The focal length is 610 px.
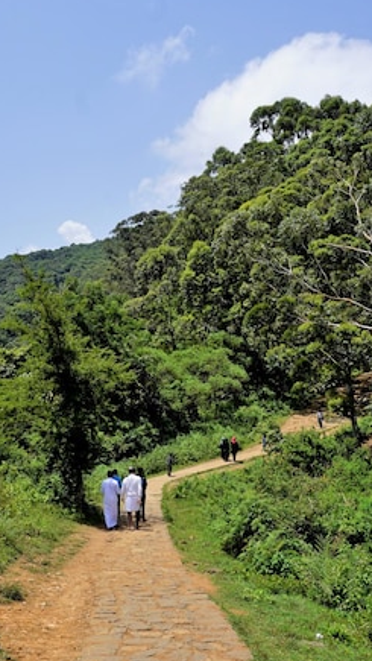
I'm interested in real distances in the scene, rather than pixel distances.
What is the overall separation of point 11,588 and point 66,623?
103 cm

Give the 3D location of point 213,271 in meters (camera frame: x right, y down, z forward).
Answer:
(1.91, -4.16, 43.49)

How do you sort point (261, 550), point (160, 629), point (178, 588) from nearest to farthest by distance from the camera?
point (160, 629) → point (178, 588) → point (261, 550)

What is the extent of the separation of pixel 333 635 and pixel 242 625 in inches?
40.4

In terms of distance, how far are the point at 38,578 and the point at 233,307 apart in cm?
3241

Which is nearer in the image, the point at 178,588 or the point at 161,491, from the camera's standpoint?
the point at 178,588

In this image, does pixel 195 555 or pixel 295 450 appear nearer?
pixel 195 555

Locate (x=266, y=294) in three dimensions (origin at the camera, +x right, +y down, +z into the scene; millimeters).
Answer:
(3725, -1678, 28688)

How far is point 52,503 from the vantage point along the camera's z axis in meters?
14.7

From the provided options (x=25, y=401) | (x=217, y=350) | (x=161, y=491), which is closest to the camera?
(x=25, y=401)

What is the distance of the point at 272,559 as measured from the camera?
1019cm

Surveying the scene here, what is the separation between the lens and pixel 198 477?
21.3m

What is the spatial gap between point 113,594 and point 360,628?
321cm

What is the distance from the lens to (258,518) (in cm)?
1184

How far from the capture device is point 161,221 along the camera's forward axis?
221 ft

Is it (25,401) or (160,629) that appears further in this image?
(25,401)

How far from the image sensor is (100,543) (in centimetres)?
1225

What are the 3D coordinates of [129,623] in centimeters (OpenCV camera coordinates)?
(-64, 333, 679)

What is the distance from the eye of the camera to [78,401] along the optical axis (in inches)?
593

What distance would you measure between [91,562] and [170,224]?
56221 mm

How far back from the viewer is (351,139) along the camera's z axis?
39.4m

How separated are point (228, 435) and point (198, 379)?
3.91 meters

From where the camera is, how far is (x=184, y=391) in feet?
106
